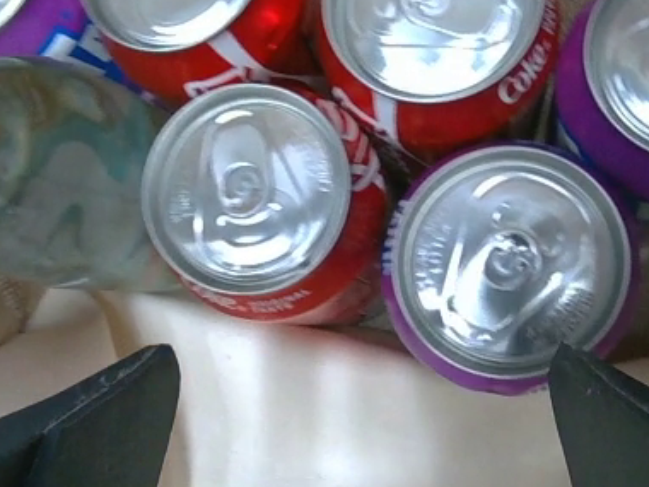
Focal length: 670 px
To be in line with the bottle at 31,181, the fingertips should slide 8.5 centimetres left.
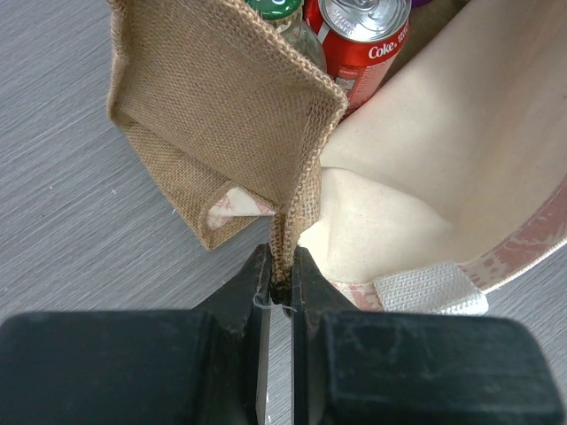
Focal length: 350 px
To be in line with the bag at 230,115, the fingertips should slide 2.0 centimetres left.
